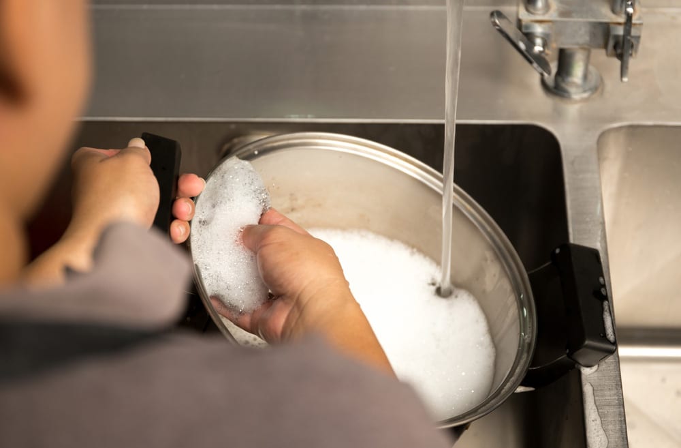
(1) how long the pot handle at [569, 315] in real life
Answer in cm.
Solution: 9.8 centimetres
